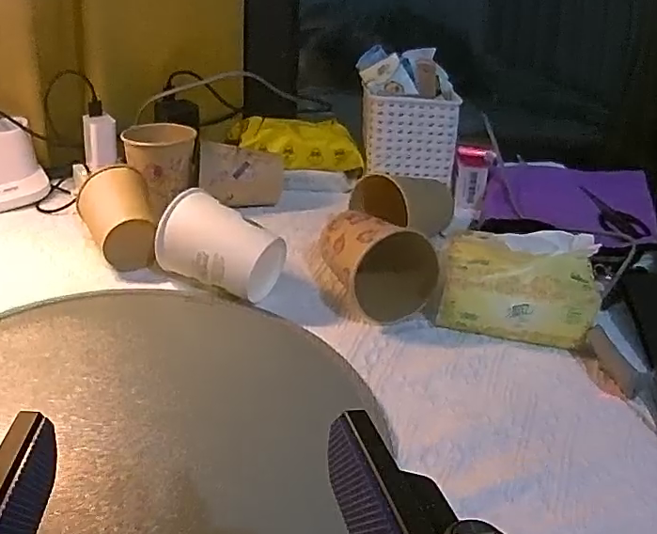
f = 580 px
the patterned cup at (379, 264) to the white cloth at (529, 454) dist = 180 mm
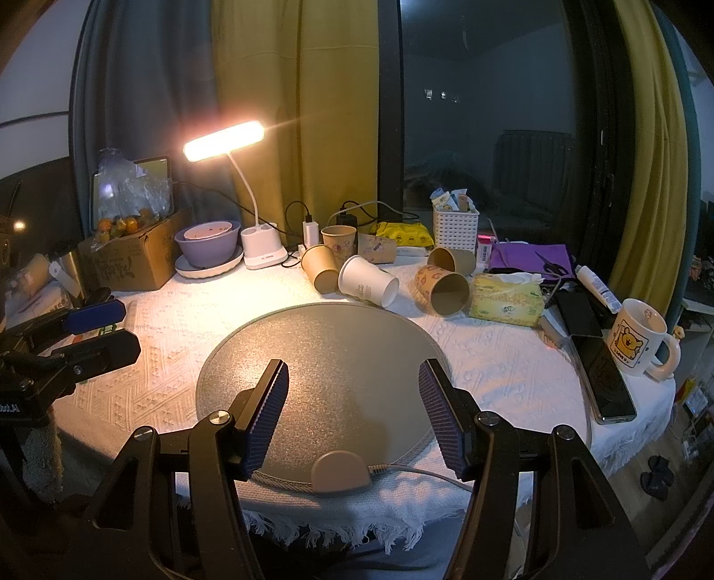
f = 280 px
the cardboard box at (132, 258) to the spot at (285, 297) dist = 363 mm
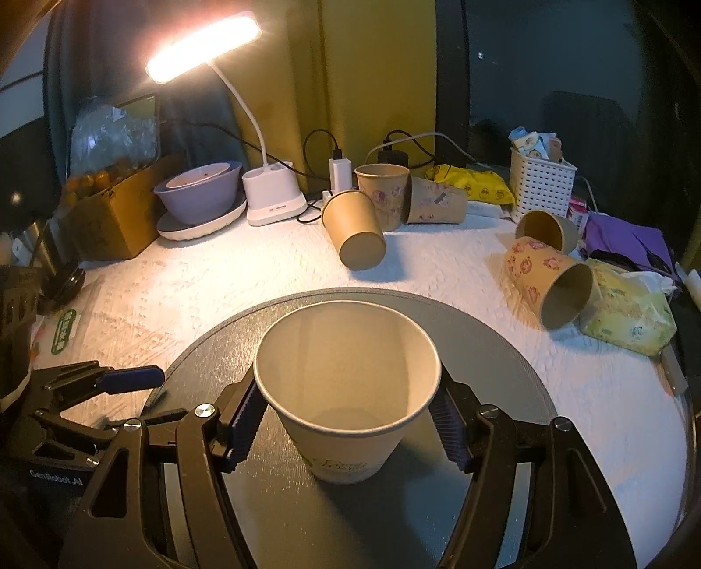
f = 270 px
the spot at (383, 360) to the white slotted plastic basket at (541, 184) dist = 385 mm
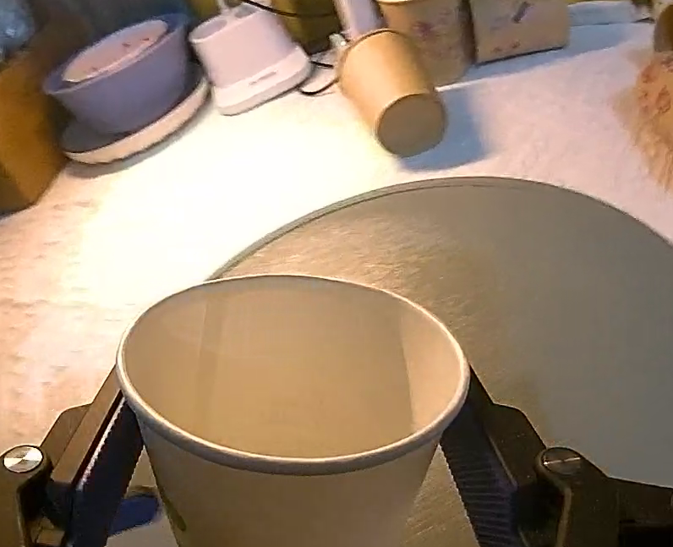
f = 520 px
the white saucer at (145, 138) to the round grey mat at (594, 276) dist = 404 mm
